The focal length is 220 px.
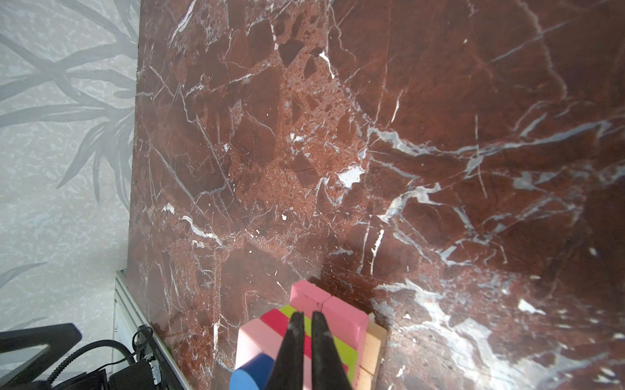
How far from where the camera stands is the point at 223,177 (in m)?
0.279

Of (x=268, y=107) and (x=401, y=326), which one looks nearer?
(x=401, y=326)

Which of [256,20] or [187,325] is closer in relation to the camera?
[256,20]

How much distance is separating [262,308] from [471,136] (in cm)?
23.0

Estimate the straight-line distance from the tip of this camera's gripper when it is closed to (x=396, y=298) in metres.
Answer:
0.088

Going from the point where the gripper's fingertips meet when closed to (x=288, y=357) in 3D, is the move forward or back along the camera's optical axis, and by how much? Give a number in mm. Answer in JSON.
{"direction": "back", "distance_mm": 27}

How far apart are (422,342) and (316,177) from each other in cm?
13.2

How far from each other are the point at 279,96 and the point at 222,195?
137mm

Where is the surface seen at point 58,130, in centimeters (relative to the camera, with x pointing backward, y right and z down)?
(-46.7, -52.4, -13.2)

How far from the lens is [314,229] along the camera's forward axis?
0.193 metres

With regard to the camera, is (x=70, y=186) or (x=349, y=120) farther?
(x=70, y=186)

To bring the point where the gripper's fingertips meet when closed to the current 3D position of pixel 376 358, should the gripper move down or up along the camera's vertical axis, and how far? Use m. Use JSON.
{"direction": "down", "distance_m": 0.050}

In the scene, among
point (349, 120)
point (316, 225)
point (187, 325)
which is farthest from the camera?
point (187, 325)

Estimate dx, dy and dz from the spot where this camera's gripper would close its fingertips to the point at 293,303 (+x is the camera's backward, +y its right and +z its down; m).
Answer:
(-0.074, -0.007, 0.026)

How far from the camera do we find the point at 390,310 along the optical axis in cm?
15.4

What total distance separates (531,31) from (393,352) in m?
0.192

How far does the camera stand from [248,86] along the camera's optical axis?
0.248 meters

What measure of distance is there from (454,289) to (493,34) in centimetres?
13.6

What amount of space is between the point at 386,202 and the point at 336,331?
0.089 m

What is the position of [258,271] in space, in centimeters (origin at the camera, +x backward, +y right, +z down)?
(-23.9, -4.9, 7.6)

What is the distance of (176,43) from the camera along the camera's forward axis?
359 mm

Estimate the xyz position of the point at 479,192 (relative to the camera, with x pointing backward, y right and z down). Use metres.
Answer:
(-0.124, 0.099, -0.002)

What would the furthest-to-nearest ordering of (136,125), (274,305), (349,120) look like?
(136,125), (274,305), (349,120)

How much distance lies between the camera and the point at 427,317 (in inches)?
5.52

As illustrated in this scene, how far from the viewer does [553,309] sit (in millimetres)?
107

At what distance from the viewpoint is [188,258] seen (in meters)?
0.338

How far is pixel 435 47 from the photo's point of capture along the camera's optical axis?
0.136 meters
